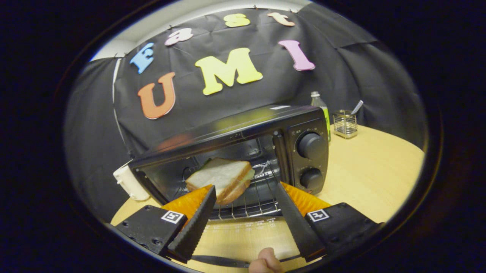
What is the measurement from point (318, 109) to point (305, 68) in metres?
0.660

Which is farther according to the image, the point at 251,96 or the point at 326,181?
the point at 251,96

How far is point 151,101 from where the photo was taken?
0.552 metres

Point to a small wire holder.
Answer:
(344, 123)

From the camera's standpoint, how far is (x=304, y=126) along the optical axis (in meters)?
0.123

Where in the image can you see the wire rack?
(250, 201)

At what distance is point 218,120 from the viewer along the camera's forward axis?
1.954 feet

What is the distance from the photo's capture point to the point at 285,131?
123 mm

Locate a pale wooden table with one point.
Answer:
(365, 178)

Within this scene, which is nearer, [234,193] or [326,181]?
[234,193]

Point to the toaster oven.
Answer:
(231, 152)

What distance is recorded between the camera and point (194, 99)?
0.573 metres

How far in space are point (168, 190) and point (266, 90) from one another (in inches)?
24.02

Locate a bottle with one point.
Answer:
(321, 105)

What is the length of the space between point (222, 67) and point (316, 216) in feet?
2.420

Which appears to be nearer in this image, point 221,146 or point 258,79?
point 221,146

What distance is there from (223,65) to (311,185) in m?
0.712

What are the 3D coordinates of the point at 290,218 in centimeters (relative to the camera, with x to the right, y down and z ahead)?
(3.9, 7.9, 8.4)

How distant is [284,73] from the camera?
0.547 m

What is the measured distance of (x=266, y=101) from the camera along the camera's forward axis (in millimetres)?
581

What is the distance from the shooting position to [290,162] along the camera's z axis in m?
0.138

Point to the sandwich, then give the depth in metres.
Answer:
[222, 178], 0.187 metres

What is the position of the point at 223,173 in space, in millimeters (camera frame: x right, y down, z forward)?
(-37, 60, 198)
